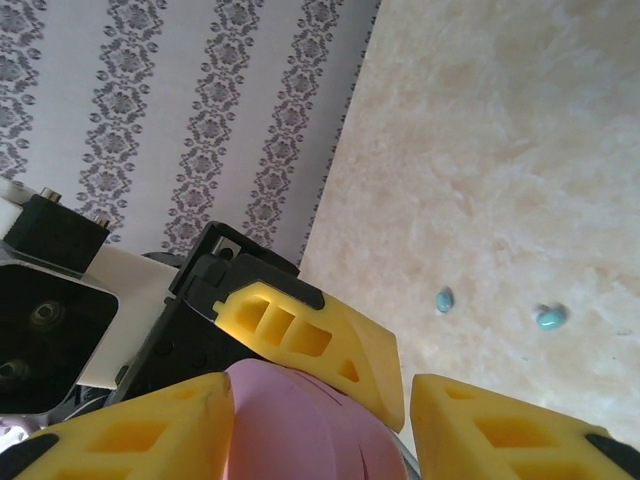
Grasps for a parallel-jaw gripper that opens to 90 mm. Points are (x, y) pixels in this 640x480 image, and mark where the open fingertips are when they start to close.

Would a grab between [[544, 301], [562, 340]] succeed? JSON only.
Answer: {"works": true}

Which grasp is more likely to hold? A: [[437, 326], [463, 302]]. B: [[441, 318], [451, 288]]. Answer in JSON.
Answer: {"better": "B", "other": "slips"}

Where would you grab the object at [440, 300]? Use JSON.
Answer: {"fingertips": [[442, 320], [448, 286]]}

